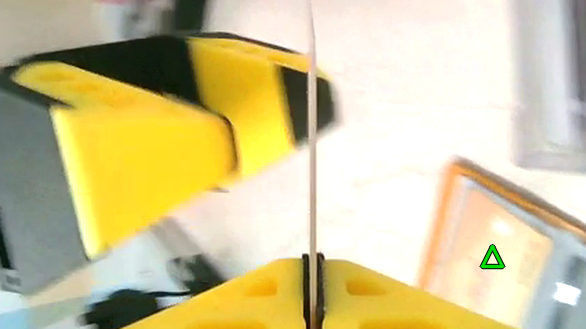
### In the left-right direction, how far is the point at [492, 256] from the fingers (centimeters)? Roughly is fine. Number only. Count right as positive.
10

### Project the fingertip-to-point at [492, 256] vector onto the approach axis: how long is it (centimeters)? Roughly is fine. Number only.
15

